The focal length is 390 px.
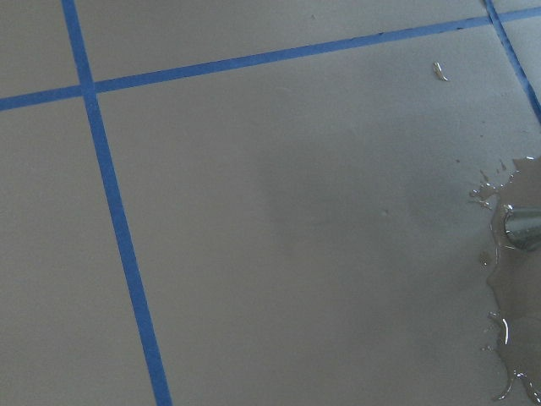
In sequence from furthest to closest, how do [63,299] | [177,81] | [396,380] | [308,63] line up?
1. [308,63]
2. [177,81]
3. [396,380]
4. [63,299]

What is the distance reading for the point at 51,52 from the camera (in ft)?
1.022

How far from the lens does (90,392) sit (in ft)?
0.865

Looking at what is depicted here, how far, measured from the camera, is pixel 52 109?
0.989ft

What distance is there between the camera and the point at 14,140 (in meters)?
0.291

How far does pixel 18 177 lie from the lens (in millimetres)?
286

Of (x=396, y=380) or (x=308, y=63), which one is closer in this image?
(x=396, y=380)

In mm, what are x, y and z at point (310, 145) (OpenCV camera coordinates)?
(34, -51, 335)

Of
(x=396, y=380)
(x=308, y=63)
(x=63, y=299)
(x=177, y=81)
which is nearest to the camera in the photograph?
(x=63, y=299)

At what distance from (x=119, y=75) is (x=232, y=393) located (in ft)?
0.854

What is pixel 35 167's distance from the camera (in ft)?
0.951

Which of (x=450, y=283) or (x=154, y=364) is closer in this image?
(x=154, y=364)

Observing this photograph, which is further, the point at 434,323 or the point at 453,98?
the point at 453,98

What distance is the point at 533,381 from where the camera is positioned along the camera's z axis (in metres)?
0.324

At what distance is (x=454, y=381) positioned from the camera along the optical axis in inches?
12.28

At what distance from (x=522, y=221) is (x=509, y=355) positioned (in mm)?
117

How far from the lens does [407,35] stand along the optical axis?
380 millimetres

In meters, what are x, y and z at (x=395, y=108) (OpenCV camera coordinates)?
(0.113, -0.088, 0.359)

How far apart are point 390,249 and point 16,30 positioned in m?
0.350

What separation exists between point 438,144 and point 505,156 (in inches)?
2.75

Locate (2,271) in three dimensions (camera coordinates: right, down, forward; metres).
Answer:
(-0.186, 0.046, 0.270)

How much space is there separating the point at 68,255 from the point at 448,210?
30.9 centimetres

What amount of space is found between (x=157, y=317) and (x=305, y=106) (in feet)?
0.686
